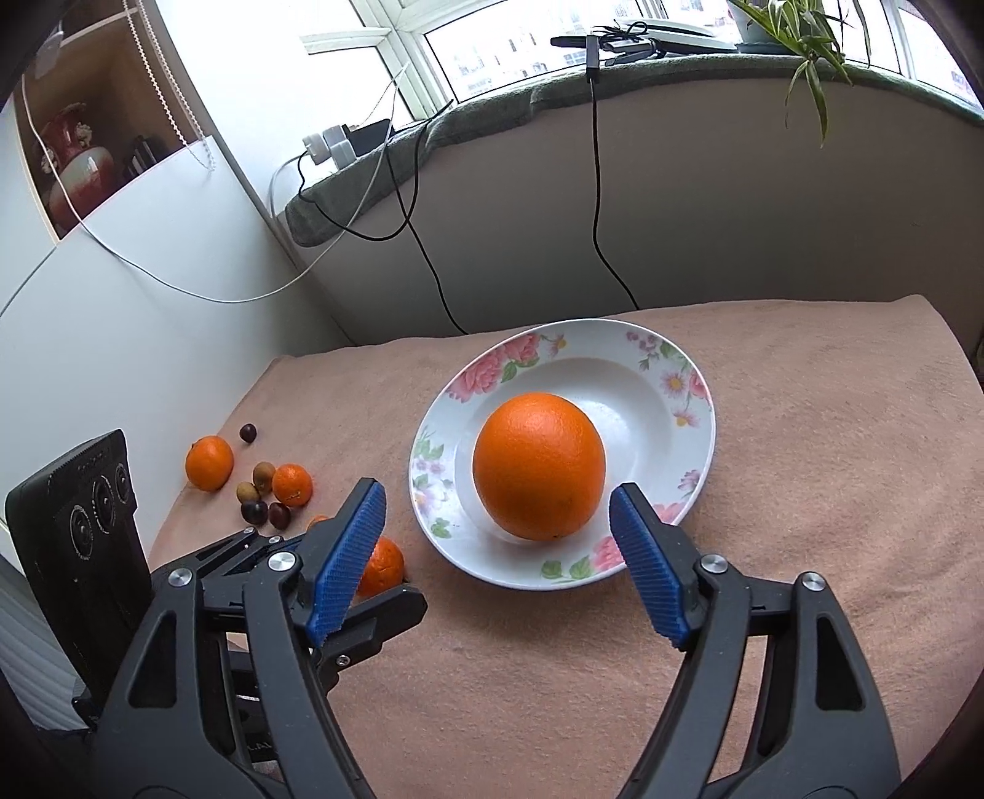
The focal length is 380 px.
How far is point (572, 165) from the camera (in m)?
0.33
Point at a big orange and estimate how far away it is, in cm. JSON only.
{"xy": [539, 465], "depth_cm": 15.7}
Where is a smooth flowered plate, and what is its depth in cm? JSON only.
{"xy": [676, 369], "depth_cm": 20.1}
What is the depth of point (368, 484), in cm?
10.6
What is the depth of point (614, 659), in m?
0.13
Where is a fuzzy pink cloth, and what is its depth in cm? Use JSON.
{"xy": [799, 491], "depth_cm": 14.6}
